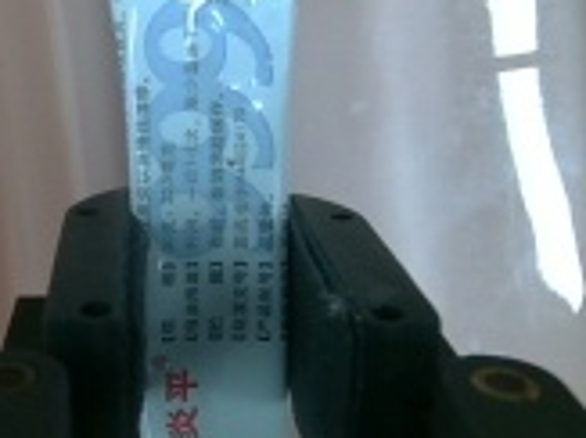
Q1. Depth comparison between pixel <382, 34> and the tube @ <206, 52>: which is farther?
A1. pixel <382, 34>

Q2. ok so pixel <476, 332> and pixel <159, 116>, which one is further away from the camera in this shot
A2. pixel <476, 332>

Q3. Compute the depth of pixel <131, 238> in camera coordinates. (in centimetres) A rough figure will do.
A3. 9

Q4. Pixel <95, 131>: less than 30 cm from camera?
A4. Yes.

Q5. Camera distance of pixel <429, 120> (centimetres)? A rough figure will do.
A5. 18

